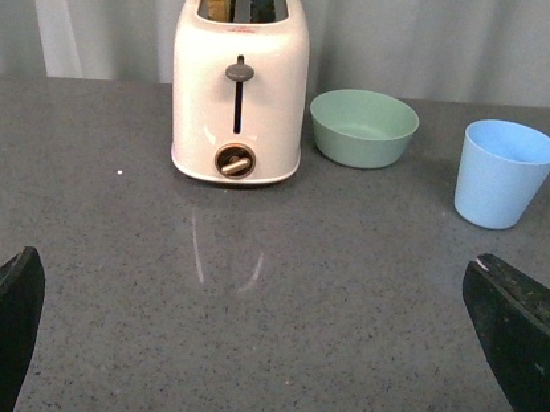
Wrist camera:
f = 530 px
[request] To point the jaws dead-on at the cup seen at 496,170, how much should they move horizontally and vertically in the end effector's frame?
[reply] Right: 250 mm / down: 170 mm
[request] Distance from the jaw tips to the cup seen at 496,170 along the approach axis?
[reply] About 317 mm
